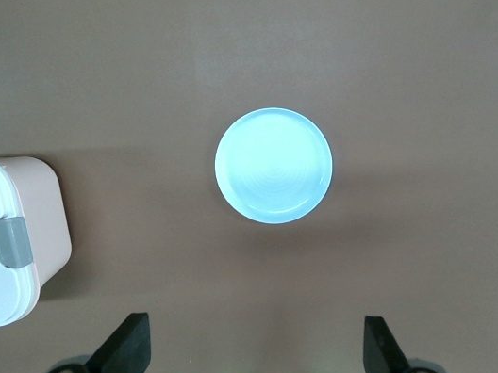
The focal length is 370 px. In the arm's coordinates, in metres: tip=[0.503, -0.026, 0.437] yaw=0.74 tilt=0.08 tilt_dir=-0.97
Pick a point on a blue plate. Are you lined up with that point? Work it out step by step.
Blue plate: pixel (273, 157)
Going straight down, the gripper lands at: (277, 174)
Error right in the image ~ -0.008 m
Error up in the image ~ 0.029 m
Image right, in the arm's axes = (cos(yaw), sin(yaw)) = (cos(0.74), sin(0.74)) = (0.738, 0.674)
Image up, in the arm's axes = (-sin(yaw), cos(yaw)) = (-0.674, 0.738)
Move = error right * image right + error up * image up = -0.008 * (0.738, 0.674) + 0.029 * (-0.674, 0.738) = (-0.025, 0.016) m
Target = tip + move = (0.503, -0.026) + (-0.025, 0.016) = (0.478, -0.010) m
Length of the move = sqrt((-0.025)**2 + 0.016**2) = 0.030 m
Lined up (within 0.02 m)? 0.030 >= 0.02, so no
